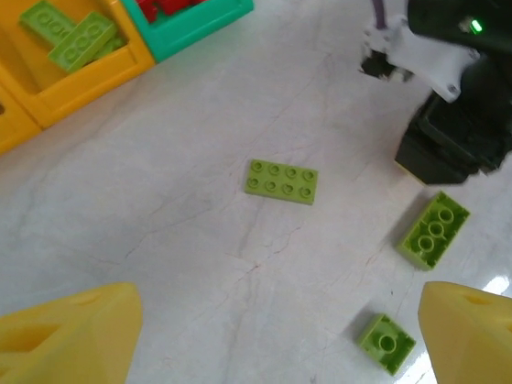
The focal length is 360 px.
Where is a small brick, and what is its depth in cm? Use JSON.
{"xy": [386, 342], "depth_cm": 27.5}
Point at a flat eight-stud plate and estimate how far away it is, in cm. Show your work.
Location: (281, 182)
Opposite edges: (247, 175), (316, 188)
Apparent size = sqrt((316 - 247)^2 + (188 - 175)^2) = 70 px
True size: about 6.5 cm
Depth = focal length * true size / apparent size = 360 * 6.5 / 70 = 33.4 cm
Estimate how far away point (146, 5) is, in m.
0.379
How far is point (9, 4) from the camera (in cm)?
38.5
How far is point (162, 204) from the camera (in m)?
0.331
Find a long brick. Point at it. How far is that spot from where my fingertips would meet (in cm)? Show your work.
Where the fingertips would meet: at (279, 301), depth: about 9.3 cm
Long brick: at (432, 229), depth: about 31.2 cm
Forward = object depth - fingertip depth = 31.2 - 9.3 = 21.9 cm
Right of the fingertips: about 13.5 cm
Down from the fingertips: about 2.1 cm
Straight-line distance = sqrt(forward^2 + right^2 + down^2) = sqrt(21.9^2 + 13.5^2 + 2.1^2) = 25.8 cm
